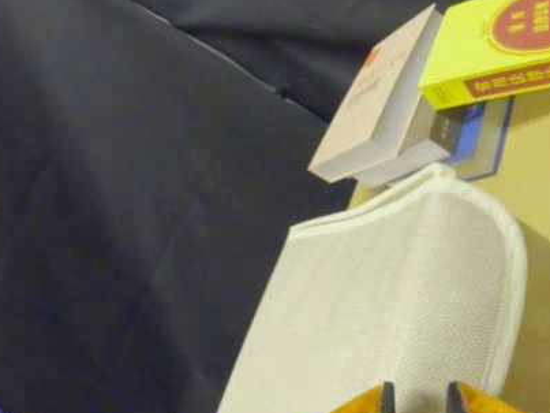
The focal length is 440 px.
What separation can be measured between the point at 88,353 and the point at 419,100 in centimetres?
97.3

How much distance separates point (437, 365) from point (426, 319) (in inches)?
0.82

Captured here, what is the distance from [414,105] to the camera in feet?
1.52

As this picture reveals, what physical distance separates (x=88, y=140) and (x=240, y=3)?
506mm

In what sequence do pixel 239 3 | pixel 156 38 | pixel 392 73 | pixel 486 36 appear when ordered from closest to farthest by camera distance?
pixel 486 36 < pixel 392 73 < pixel 239 3 < pixel 156 38

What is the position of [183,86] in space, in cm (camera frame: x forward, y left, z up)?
(105.3, 24.6, 32.8)

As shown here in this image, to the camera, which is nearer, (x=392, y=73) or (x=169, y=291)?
(x=392, y=73)

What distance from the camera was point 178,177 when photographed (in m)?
1.04

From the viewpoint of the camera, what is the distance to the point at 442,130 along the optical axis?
1.461 ft

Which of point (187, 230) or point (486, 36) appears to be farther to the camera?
point (187, 230)

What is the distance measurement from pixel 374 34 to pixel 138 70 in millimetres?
592

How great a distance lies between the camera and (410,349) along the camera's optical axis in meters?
0.15

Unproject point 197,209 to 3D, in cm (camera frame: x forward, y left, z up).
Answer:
(104.9, 19.0, -1.0)

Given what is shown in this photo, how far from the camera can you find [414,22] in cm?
57.6

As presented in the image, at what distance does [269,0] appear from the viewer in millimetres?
865

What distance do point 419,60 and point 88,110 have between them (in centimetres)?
82.9

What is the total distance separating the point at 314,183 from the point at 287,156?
10.4 centimetres

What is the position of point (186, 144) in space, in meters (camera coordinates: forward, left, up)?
(1.051, 0.223, 0.165)

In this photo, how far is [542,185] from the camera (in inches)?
12.99

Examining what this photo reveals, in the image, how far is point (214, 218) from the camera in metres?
1.06

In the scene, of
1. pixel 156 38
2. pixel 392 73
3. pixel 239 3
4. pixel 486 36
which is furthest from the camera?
pixel 156 38

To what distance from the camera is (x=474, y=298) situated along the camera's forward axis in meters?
0.15

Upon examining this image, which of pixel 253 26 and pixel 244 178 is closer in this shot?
pixel 253 26
